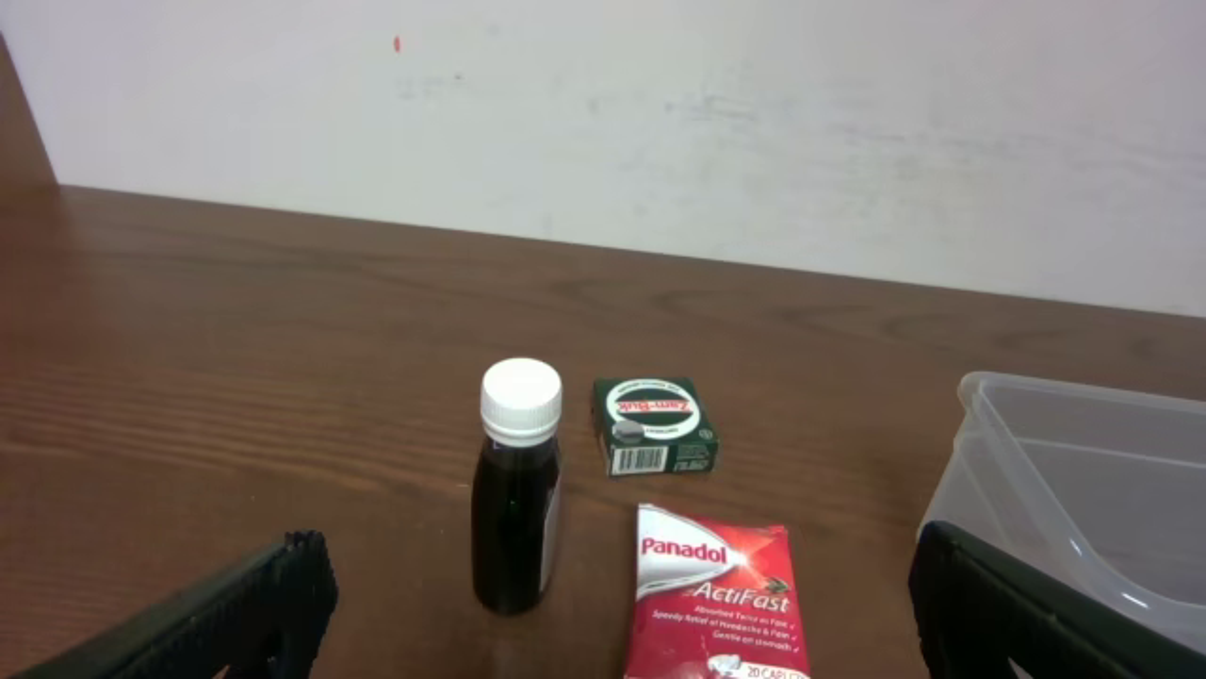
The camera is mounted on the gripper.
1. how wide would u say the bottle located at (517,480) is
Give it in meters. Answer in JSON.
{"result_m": 0.033}
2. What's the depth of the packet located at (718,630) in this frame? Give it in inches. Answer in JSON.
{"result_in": 9.2}
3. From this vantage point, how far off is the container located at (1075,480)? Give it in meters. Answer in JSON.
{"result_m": 0.312}
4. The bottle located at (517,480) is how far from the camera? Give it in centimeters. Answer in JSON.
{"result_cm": 22.9}
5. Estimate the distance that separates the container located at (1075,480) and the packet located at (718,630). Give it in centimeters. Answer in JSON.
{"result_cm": 21.7}
